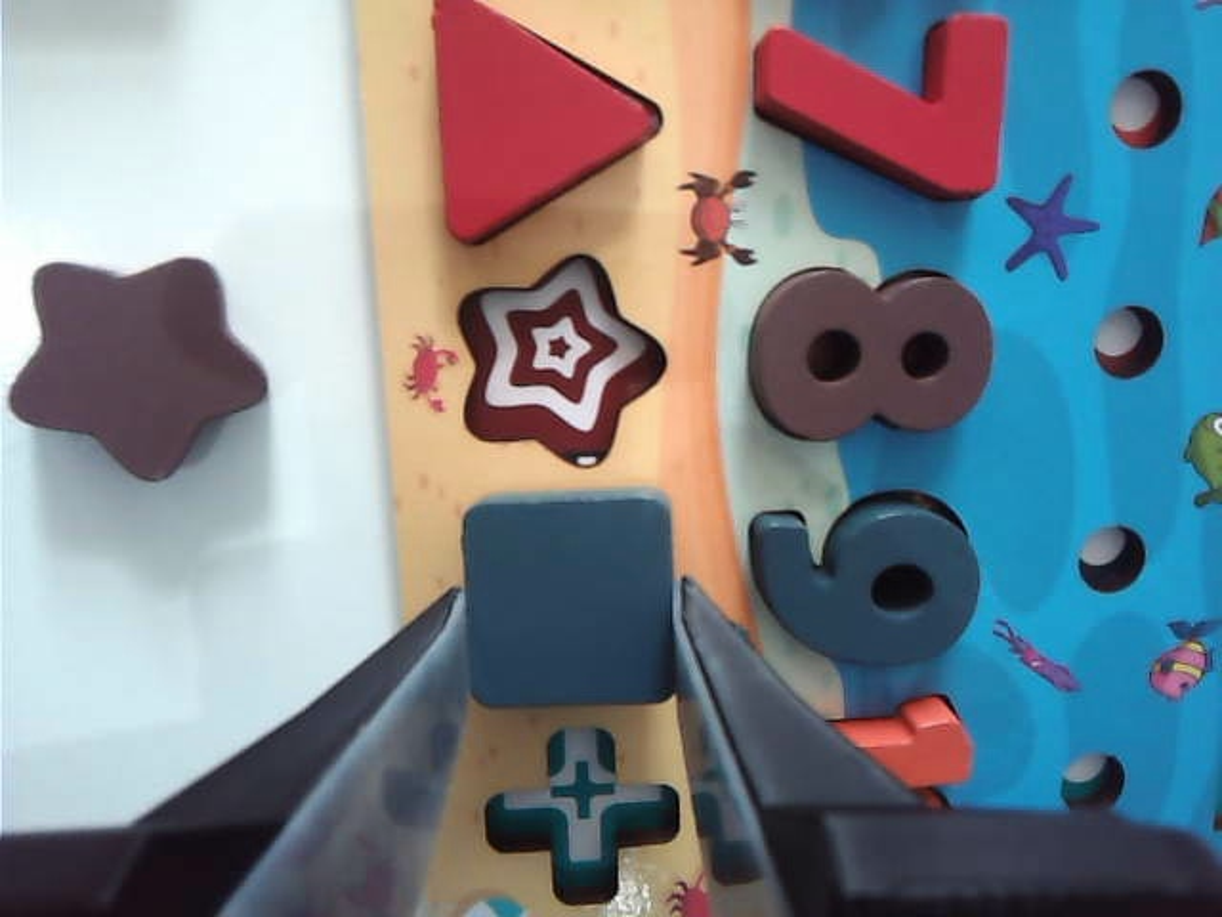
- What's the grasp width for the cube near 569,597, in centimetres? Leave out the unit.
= 3.2
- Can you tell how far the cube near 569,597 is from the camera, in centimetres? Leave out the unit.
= 13.4
